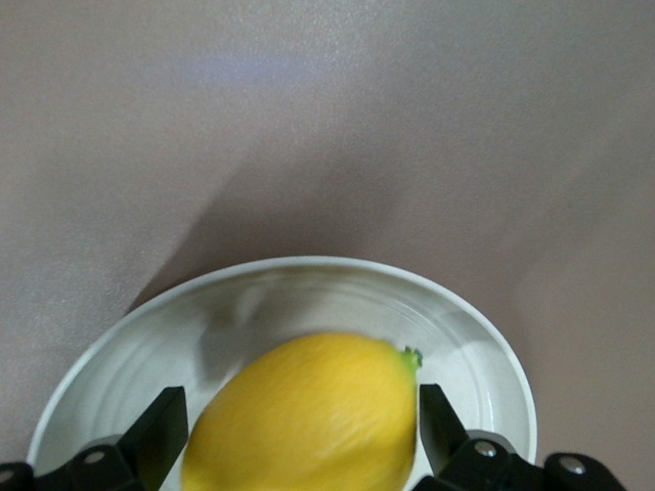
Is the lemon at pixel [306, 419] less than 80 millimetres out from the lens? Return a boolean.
false
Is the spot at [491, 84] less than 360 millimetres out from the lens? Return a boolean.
true
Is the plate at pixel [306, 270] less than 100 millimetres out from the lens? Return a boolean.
false
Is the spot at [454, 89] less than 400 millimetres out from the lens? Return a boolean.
true
